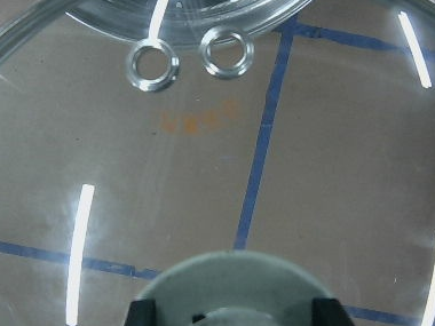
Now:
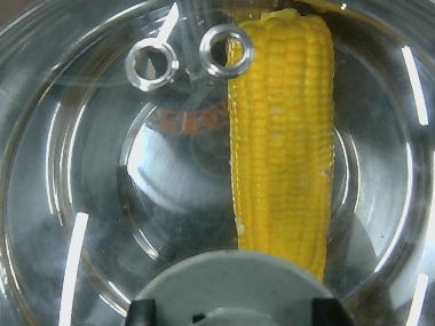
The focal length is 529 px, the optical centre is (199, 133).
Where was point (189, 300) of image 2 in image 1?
moved
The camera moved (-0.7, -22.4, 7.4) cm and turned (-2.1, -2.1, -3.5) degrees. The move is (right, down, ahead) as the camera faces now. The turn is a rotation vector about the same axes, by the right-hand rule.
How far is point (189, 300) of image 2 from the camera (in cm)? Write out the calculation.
Same point in image 1: it moved, so can't triangulate
Depth ≈ 15.7 cm
